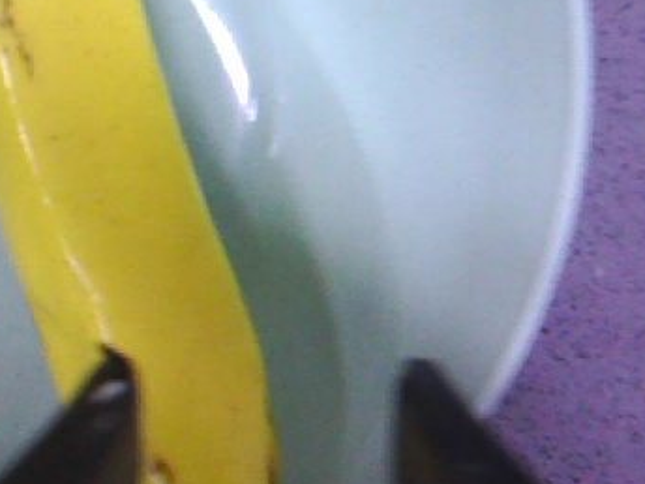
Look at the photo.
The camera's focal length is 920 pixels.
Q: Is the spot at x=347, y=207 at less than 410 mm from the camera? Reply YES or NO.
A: YES
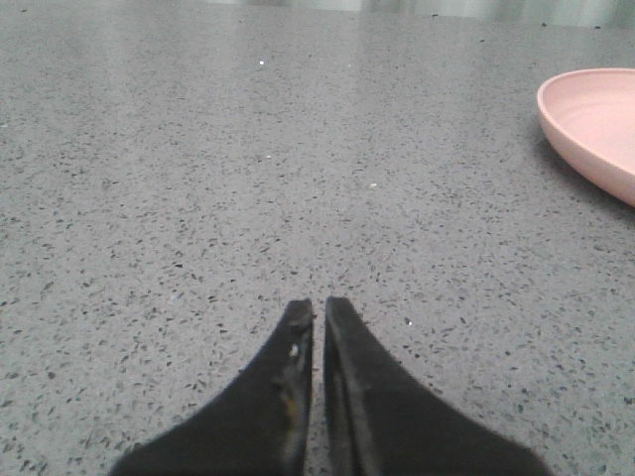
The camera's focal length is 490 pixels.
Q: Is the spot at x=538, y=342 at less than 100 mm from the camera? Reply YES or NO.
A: NO
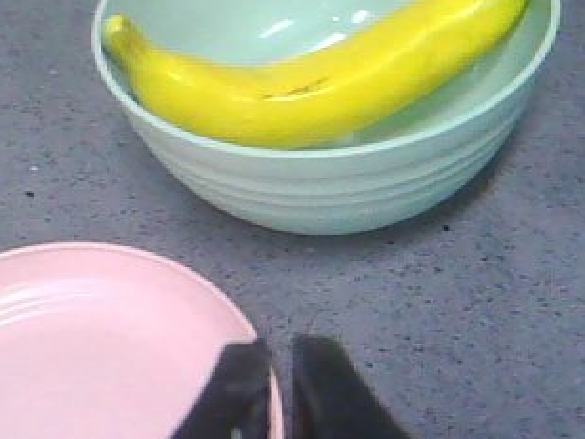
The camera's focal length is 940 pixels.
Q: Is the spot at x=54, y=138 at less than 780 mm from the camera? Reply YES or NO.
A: YES
